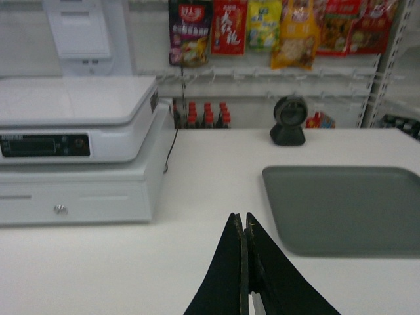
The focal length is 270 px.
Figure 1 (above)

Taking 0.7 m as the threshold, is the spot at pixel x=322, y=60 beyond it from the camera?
yes
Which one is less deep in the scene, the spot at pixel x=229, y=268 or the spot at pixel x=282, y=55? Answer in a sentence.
The spot at pixel x=229, y=268 is nearer the lens.
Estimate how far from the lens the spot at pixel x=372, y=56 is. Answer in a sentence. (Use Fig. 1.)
It's 1.183 m away.
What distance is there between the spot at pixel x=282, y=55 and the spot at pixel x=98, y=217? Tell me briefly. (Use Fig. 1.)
Close to 1.005 m.
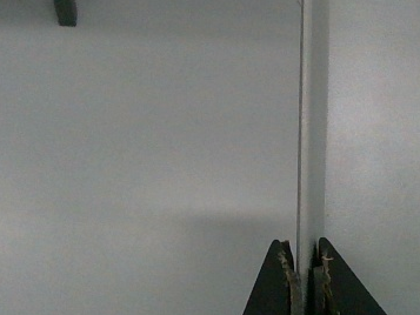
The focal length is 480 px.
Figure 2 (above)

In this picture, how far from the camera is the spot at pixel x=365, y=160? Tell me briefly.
Roughly 0.109 m from the viewpoint.
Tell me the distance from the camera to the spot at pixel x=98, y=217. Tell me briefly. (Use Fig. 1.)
0.446 m or so.
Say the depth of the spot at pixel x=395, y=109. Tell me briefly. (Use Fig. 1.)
Roughly 1.186 m.
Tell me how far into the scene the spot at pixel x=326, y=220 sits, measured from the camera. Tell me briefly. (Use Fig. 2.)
Depth: 0.105 m.
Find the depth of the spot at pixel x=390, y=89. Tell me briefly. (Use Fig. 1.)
Roughly 1.259 m from the viewpoint.
